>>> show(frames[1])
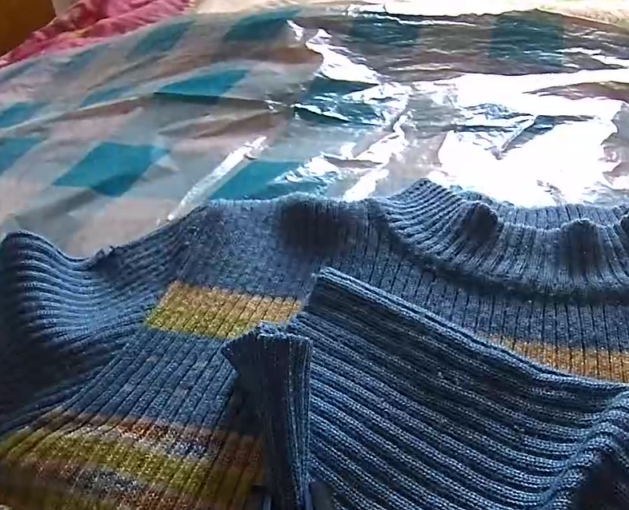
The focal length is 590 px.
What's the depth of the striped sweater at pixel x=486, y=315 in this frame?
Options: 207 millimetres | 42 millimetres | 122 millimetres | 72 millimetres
207 millimetres
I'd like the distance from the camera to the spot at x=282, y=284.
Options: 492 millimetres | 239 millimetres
239 millimetres
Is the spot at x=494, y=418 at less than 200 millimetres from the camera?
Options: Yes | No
Yes
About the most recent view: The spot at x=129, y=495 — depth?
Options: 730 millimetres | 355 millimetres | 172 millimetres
172 millimetres
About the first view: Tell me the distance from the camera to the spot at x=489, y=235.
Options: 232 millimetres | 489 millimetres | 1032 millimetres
232 millimetres
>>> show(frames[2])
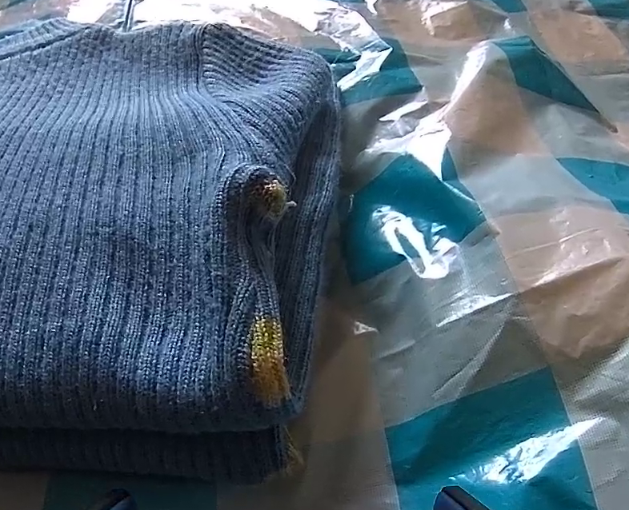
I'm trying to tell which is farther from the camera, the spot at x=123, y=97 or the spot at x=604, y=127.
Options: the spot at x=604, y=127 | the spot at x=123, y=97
the spot at x=604, y=127
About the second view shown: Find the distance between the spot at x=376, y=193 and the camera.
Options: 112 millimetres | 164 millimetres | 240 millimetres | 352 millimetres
240 millimetres
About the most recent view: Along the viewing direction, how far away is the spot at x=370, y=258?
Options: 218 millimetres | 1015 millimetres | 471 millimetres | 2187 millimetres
218 millimetres
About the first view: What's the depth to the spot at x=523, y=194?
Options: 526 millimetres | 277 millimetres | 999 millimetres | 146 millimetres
277 millimetres
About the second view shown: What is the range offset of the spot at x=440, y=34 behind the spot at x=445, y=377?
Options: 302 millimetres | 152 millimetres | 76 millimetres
152 millimetres
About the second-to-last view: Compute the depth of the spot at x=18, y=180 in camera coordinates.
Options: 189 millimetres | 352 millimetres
352 millimetres
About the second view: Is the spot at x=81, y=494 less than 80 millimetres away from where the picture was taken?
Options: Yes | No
No
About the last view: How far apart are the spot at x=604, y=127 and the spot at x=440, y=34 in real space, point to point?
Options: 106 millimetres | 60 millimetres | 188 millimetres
106 millimetres
